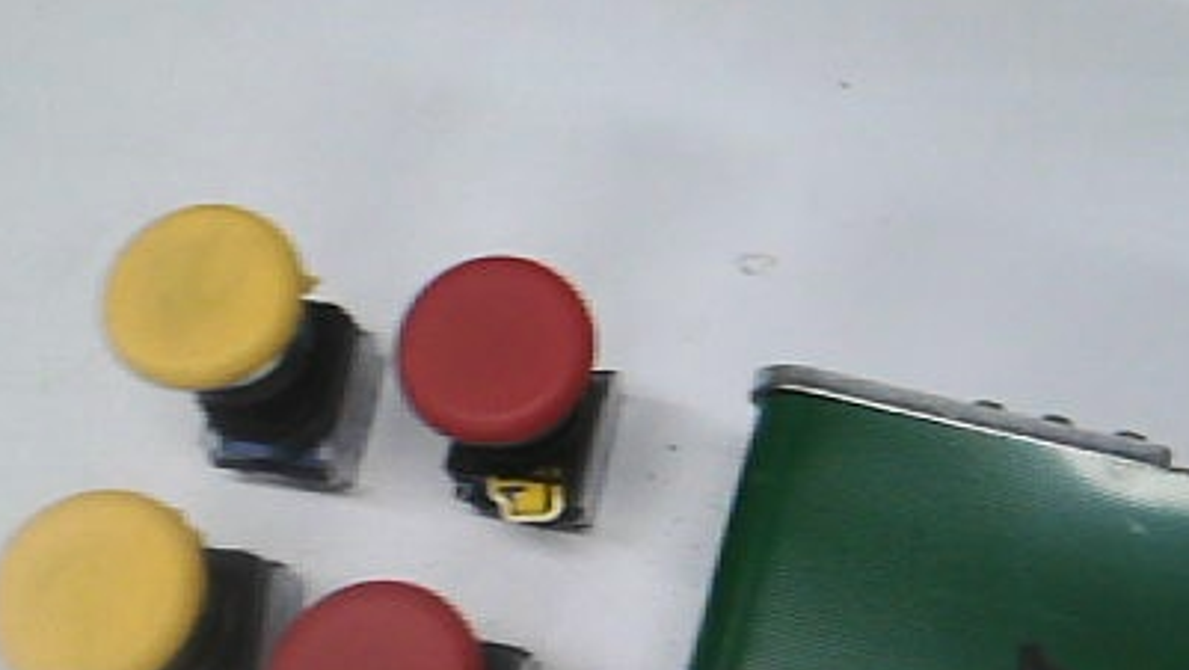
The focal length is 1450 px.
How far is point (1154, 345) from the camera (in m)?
0.354
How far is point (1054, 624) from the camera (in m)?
0.265
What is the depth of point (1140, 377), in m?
0.351
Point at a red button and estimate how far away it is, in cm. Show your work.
Location: (493, 336)
Opposite edges: (398, 349), (594, 349)
Size in pixels = 594 - 398 = 196 px
True size ~ 3.7 cm
Depth = focal length * true size / size in pixels = 1450 * 3.7 / 196 = 27.4 cm
